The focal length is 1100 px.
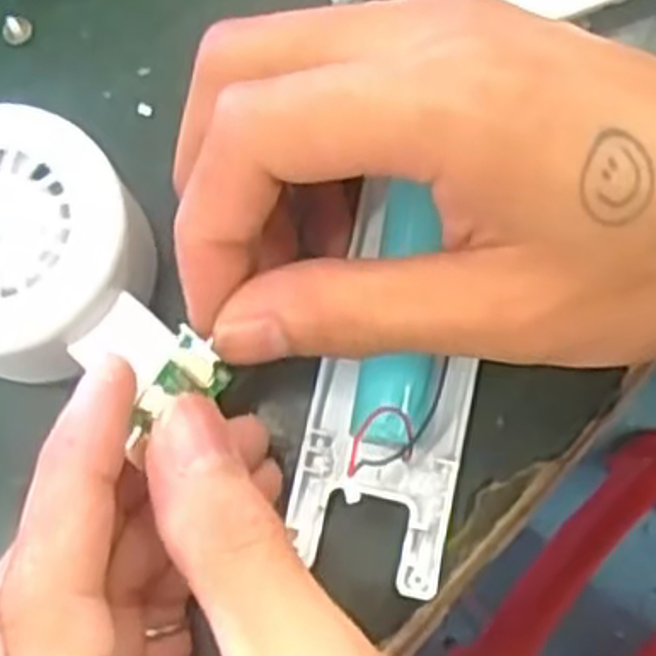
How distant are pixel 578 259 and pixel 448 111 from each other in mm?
40

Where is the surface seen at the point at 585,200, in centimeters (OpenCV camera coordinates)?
(5.0, -2.5, 21.3)

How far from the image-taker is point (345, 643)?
0.213 metres

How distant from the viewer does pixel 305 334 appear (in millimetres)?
238

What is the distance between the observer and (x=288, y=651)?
0.210 m

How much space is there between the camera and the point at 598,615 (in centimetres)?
100.3

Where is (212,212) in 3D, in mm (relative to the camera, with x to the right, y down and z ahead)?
(-24, -24, 227)

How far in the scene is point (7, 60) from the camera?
0.303 meters

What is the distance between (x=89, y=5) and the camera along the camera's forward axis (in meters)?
0.306

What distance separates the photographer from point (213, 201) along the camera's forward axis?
0.226 meters

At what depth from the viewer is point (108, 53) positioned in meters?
0.304

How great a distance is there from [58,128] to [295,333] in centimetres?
7.3

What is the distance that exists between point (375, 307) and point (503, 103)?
5.1cm

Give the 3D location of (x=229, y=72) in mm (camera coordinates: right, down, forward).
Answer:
(-21, -56, 236)

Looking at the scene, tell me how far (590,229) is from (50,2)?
175mm

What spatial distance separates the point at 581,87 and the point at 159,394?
0.107 meters

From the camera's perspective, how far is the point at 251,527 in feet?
0.718
